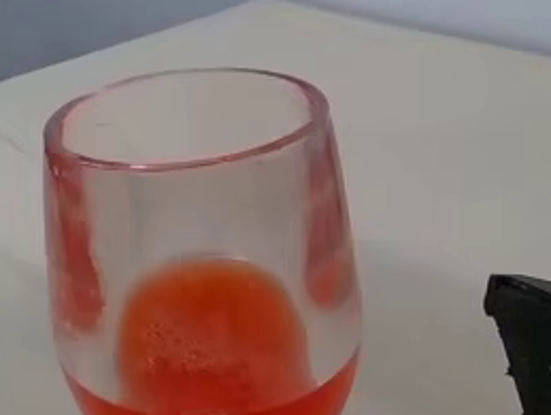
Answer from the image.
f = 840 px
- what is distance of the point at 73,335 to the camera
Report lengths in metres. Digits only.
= 0.170
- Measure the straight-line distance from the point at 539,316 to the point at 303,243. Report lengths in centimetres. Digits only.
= 7.1
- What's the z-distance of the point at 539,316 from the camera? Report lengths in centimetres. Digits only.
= 9.7
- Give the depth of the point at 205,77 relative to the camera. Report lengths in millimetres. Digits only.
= 188
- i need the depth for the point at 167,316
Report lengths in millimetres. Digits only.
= 160
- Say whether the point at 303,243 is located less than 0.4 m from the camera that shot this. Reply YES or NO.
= YES
